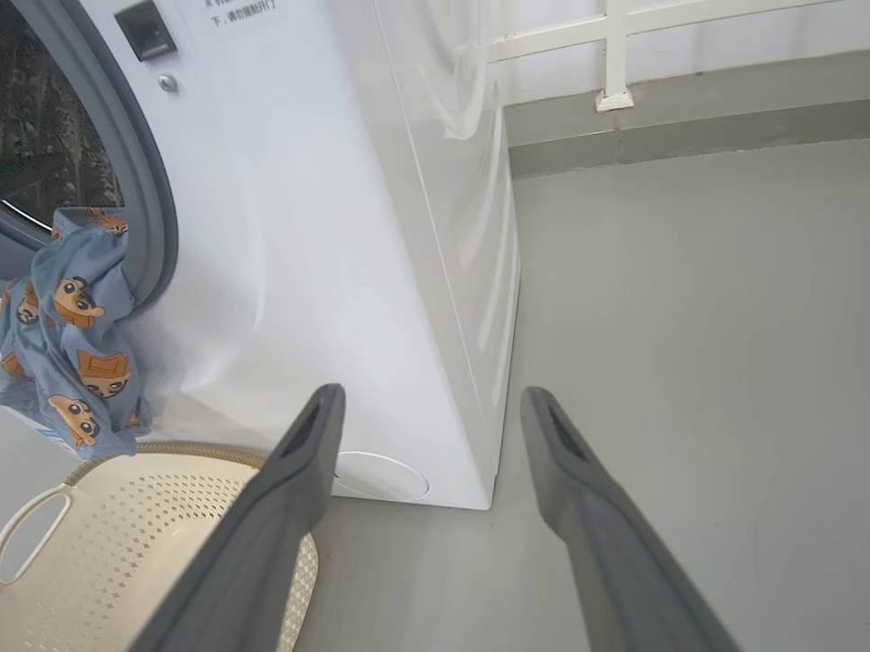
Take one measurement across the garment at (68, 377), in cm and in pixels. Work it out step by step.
Real span ≈ 15.9 cm
Endpoints: (52, 242), (78, 453)
Span in pixels = √((78 - 52)² + (453 - 242)²) = 213 px
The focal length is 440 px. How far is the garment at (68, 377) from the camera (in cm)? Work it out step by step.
Depth = focal length × real span / span in pixels = 440 × 15.9 / 213 = 32.8 cm
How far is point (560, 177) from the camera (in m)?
0.88
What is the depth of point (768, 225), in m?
0.62
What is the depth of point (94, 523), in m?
0.47
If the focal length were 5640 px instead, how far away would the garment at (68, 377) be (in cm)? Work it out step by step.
Depth = focal length × real span / span in pixels = 5640 × 15.9 / 213 = 421.0 cm
